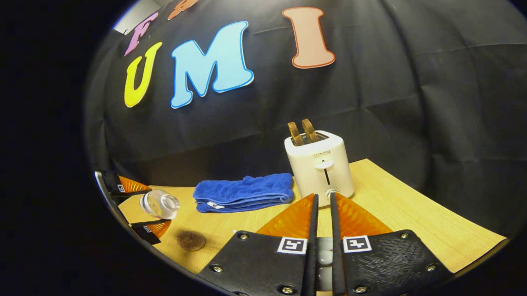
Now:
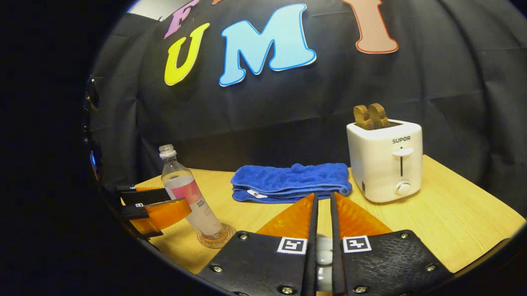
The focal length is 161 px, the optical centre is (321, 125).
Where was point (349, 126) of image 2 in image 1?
[286, 140]
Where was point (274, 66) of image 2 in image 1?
[217, 88]
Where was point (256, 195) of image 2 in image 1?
[215, 206]
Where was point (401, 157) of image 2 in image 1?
[324, 169]
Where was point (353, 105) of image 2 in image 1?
[288, 121]
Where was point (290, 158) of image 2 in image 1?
[241, 171]
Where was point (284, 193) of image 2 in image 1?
[237, 203]
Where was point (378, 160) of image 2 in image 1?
[304, 173]
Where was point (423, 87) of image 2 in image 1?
[359, 96]
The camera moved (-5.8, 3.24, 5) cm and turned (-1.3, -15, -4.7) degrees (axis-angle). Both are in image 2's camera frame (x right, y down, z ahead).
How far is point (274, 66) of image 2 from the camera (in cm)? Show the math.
In image 1: (217, 88)
Lens distortion: too large to triangulate
Depth by eye ≈ 45.2 cm
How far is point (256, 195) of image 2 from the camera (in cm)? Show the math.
In image 1: (215, 206)
Lens distortion: too large to triangulate
Depth by eye ≈ 32.9 cm
